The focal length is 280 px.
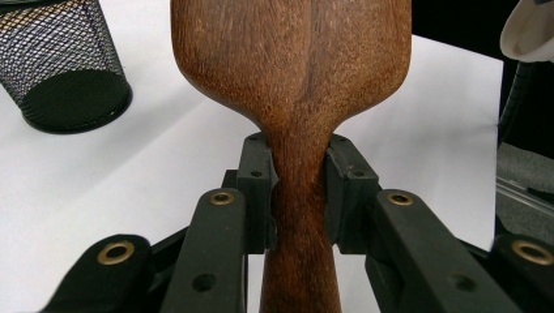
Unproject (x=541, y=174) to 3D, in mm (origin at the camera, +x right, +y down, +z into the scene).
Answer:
(1173, 77, 1249)

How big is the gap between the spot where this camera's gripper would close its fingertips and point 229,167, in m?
0.114

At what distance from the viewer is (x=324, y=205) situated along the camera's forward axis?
0.090 meters

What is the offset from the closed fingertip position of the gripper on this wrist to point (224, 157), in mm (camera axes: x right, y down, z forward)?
(-51, -2, 110)

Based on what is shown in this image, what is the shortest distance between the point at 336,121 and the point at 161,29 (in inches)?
13.16

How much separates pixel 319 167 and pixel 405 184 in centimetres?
15.8

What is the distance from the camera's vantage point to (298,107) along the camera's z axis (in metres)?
0.087

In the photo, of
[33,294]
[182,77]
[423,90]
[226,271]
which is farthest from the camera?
[423,90]

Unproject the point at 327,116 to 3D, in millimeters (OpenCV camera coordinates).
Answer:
(15, -12, 87)

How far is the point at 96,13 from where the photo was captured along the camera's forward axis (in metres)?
0.192

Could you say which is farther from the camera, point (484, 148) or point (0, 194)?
point (484, 148)

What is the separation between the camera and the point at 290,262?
8.4 centimetres

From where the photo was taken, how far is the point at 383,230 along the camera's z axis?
67 mm

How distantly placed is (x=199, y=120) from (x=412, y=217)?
0.210 metres

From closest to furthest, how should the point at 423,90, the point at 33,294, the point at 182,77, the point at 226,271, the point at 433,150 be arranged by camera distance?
the point at 226,271
the point at 33,294
the point at 433,150
the point at 182,77
the point at 423,90

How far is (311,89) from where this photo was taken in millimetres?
86

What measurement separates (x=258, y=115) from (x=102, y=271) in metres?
0.057

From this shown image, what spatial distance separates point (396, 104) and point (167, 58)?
24.6 centimetres

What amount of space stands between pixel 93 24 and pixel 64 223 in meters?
0.133

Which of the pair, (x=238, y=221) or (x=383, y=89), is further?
(x=383, y=89)

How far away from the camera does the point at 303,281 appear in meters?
0.084

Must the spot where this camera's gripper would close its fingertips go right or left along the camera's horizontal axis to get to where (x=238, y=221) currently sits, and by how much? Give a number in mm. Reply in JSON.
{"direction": "left", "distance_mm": 19}

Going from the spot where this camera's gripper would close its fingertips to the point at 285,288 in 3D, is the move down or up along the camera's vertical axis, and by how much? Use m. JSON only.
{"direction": "down", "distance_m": 0.038}

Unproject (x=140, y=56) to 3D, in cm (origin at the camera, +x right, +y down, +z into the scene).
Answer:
(-14.6, -10.7, 30.1)

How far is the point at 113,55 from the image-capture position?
0.717 ft

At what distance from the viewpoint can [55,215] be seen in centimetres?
17.6

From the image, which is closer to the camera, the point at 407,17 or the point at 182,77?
the point at 407,17
